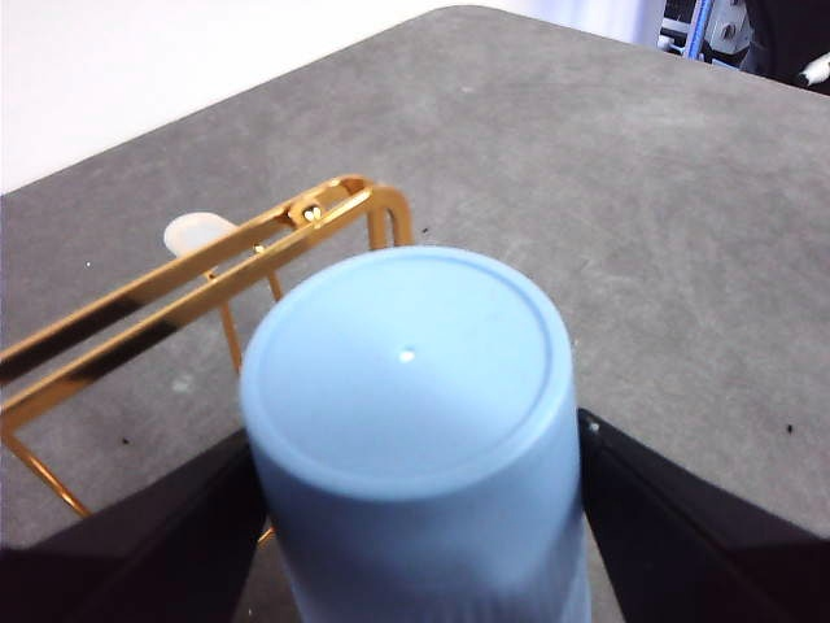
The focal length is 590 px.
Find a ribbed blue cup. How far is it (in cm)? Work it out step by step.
Position in the image: (410, 405)
Opposite edges: (252, 451), (576, 429)
Size in the image = √((576 - 252)² + (451 - 429)²) = 325 px
Actual size ≈ 5.0 cm
Depth = focal length · actual size / size in the image = 590 · 5.0 / 325 = 9.1 cm
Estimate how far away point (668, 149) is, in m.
0.475
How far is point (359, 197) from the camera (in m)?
0.169
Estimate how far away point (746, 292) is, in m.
0.359
